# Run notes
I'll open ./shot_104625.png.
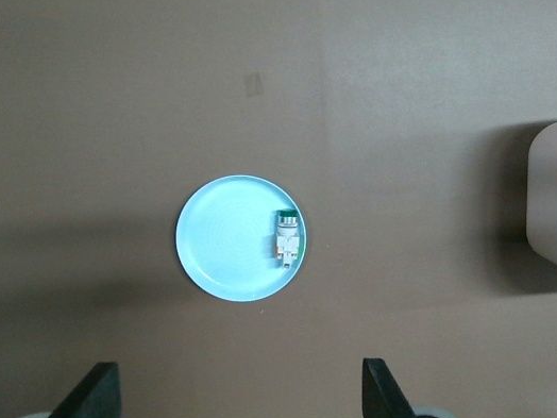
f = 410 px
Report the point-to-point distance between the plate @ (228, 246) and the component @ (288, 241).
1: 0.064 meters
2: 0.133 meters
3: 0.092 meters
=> 3: 0.092 meters
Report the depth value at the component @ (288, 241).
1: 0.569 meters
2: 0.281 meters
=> 1: 0.569 meters
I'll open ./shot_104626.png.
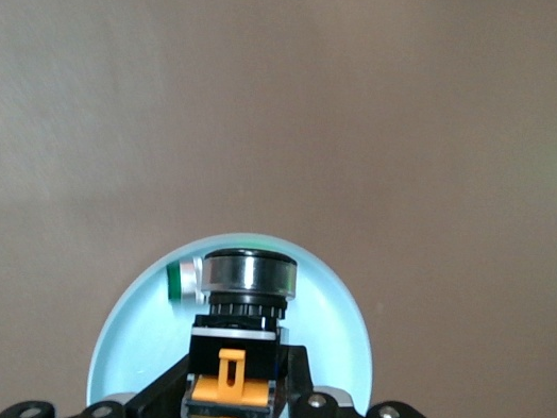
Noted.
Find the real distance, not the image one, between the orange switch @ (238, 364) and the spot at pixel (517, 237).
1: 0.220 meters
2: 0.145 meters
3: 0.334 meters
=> 3: 0.334 meters
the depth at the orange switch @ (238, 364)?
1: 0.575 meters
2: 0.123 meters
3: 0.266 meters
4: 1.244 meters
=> 2: 0.123 meters
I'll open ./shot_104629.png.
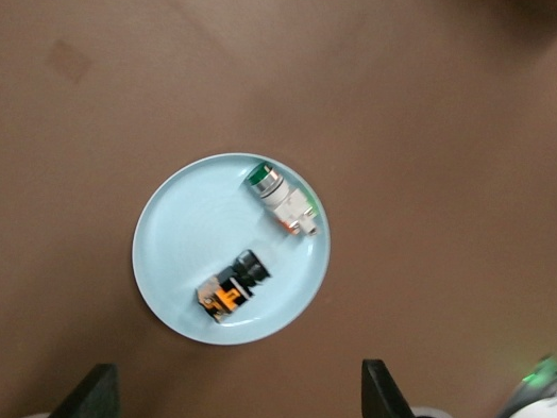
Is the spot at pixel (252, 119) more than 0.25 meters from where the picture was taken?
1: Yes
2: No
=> 1: Yes
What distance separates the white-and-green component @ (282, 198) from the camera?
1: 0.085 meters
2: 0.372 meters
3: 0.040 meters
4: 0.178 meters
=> 2: 0.372 meters
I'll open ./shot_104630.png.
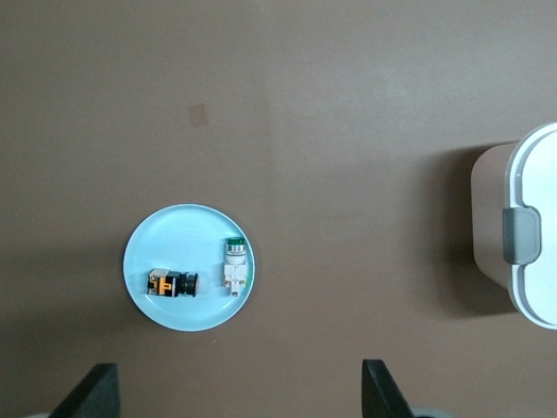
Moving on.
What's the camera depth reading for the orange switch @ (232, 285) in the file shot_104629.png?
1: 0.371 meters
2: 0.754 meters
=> 1: 0.371 meters
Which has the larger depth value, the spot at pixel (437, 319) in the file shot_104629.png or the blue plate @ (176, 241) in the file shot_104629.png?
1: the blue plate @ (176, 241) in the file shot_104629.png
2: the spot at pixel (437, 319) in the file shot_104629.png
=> 2: the spot at pixel (437, 319) in the file shot_104629.png
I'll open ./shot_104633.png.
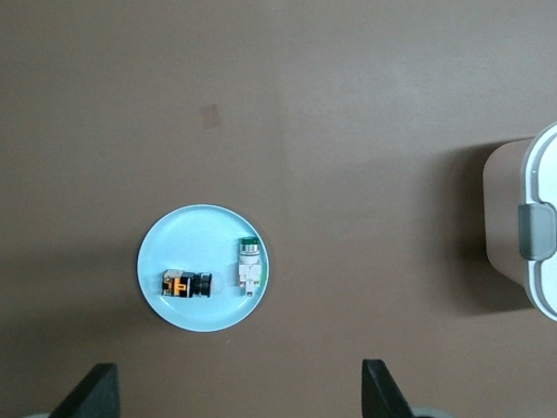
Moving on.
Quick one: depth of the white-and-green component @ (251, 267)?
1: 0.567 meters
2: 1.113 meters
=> 1: 0.567 meters
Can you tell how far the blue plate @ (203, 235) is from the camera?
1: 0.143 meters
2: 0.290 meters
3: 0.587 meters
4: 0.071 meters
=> 3: 0.587 meters
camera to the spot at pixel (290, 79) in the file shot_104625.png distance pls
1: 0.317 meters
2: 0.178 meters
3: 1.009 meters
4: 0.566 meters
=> 4: 0.566 meters
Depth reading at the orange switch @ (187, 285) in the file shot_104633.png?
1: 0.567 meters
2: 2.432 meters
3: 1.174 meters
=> 1: 0.567 meters
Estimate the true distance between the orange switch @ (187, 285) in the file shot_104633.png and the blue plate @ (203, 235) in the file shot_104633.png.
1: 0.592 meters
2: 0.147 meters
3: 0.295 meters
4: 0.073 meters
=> 4: 0.073 meters
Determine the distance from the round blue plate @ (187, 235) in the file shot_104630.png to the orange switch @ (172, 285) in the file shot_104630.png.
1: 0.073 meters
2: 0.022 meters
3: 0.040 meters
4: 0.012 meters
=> 1: 0.073 meters
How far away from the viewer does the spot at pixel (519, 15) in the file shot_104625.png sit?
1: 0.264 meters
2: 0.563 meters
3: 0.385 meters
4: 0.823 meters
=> 2: 0.563 meters
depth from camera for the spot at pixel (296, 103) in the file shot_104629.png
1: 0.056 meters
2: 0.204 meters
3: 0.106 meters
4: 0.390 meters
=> 4: 0.390 meters
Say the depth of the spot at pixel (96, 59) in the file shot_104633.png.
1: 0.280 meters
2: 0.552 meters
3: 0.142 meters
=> 2: 0.552 meters
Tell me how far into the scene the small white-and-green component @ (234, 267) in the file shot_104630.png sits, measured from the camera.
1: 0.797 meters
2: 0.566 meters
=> 2: 0.566 meters
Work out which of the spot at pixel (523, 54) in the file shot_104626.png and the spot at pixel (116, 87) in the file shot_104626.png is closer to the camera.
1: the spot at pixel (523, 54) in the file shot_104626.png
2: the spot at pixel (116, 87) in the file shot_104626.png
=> 2: the spot at pixel (116, 87) in the file shot_104626.png
